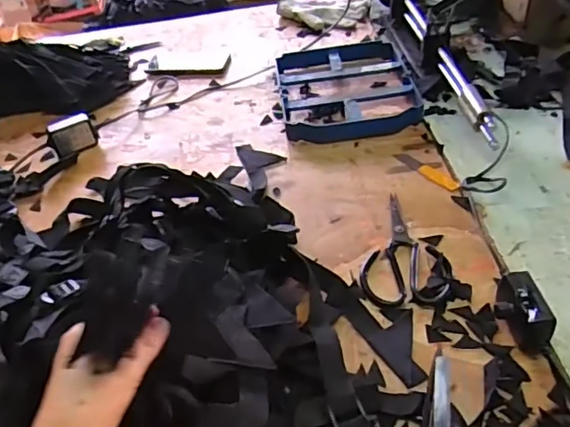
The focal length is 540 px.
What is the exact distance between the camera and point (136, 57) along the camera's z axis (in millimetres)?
1083

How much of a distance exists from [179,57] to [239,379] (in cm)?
77.4

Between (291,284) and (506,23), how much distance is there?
67.1cm

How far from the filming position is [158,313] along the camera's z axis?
0.409 metres

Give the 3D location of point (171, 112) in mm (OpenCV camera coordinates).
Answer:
(-197, -176, 938)

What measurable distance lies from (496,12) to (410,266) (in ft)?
1.990

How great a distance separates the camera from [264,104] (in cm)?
92.6

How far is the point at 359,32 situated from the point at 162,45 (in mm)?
406

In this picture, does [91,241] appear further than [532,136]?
No

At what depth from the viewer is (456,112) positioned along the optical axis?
0.830 m

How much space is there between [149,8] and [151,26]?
13.1cm

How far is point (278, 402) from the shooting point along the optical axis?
51.7 cm

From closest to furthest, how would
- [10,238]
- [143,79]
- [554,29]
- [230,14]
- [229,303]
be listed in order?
1. [229,303]
2. [10,238]
3. [554,29]
4. [143,79]
5. [230,14]

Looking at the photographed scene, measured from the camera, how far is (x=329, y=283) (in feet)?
2.041

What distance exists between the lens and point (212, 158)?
83.0 centimetres

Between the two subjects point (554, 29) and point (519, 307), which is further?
point (554, 29)

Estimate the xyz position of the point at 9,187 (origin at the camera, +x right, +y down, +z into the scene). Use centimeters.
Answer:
(-41.0, -3.9, 80.3)

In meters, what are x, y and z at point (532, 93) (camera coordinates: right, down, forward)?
(0.382, -0.186, 0.833)

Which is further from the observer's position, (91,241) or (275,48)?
(275,48)

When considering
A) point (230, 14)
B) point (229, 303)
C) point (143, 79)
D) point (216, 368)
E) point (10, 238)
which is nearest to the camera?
point (216, 368)

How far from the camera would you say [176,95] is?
0.975 m

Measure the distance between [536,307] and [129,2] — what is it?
1.156m

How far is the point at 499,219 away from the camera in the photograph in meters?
0.661
